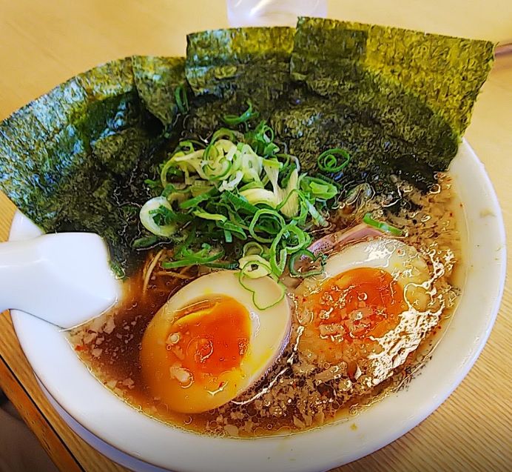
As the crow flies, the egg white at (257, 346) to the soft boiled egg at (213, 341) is 1.5 centimeters.
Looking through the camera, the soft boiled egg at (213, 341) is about 24.5 centimeters away.
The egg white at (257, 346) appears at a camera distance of 24.6 centimeters.
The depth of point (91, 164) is 28.3 centimeters.
